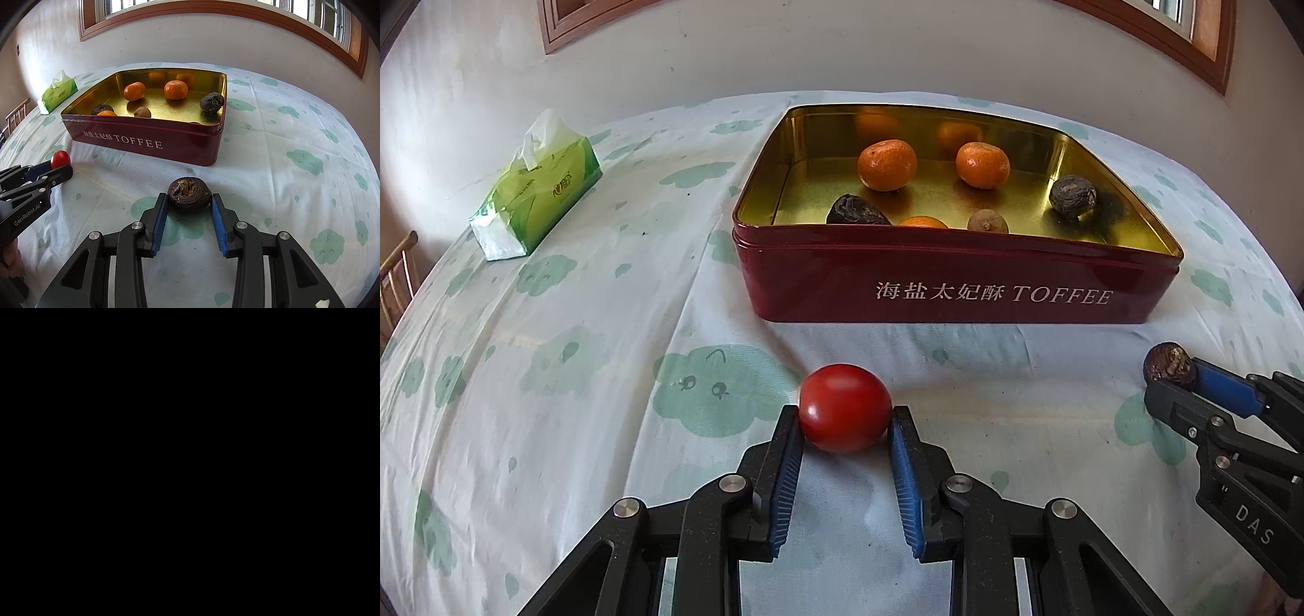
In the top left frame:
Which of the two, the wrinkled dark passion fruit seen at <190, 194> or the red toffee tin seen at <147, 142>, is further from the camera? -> red toffee tin
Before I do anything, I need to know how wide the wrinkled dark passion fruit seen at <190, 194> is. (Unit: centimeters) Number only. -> 3.2
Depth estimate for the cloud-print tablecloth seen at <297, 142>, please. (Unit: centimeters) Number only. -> 18.5
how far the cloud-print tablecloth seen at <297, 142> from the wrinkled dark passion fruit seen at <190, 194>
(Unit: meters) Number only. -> 0.193
